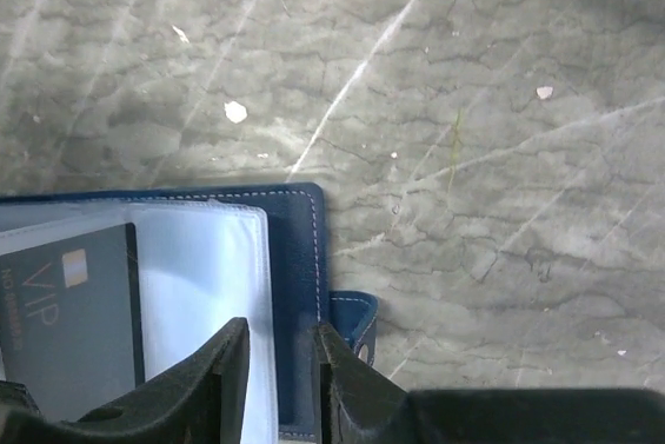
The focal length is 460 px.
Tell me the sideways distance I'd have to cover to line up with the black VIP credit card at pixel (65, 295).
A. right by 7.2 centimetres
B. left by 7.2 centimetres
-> B
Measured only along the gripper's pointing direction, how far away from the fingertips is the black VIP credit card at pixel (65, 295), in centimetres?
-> 0.7 centimetres
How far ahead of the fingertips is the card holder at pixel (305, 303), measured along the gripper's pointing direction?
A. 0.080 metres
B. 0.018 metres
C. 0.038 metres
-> B
